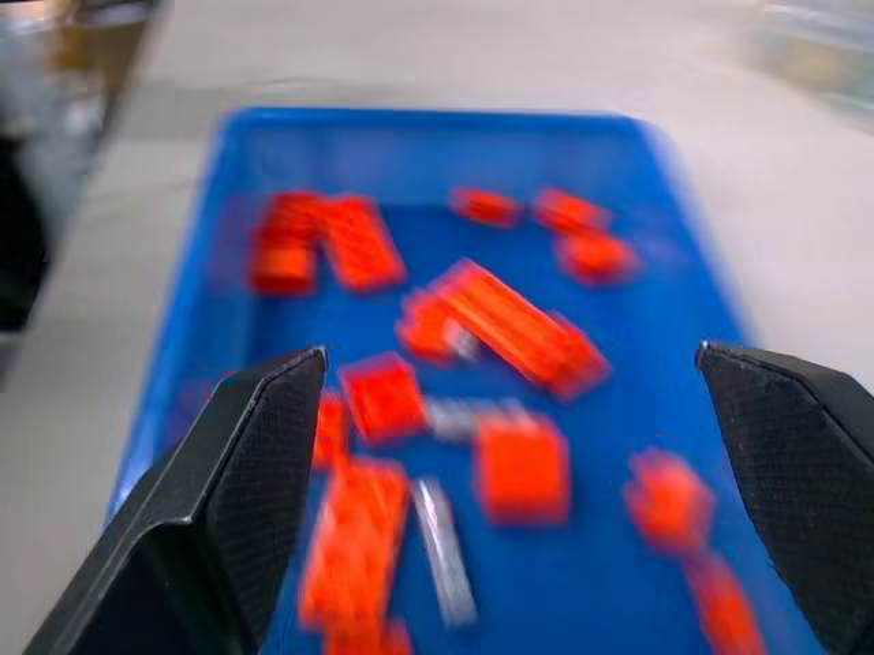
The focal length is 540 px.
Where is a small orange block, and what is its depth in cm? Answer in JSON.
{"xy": [380, 385], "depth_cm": 23.6}
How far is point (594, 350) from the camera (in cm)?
25.6
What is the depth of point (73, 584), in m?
0.05
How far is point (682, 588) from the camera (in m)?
0.20
